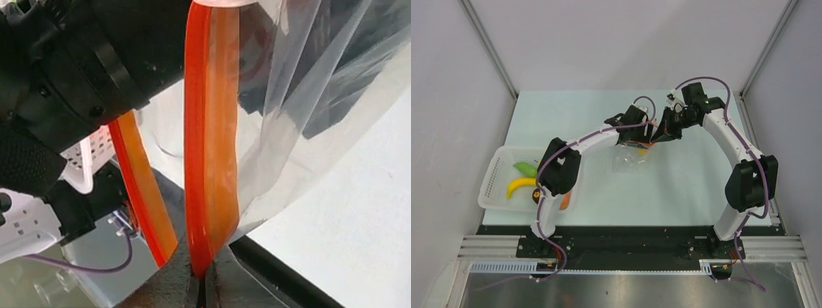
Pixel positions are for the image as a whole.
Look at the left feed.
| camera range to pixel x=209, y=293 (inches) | 3 |
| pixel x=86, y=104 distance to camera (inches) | 6 |
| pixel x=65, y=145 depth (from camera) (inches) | 7 |
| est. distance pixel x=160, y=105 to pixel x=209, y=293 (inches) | 16 |
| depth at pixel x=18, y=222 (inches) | 20 |
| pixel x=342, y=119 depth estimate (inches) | 12 |
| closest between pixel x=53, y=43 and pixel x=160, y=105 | pixel x=53, y=43 |
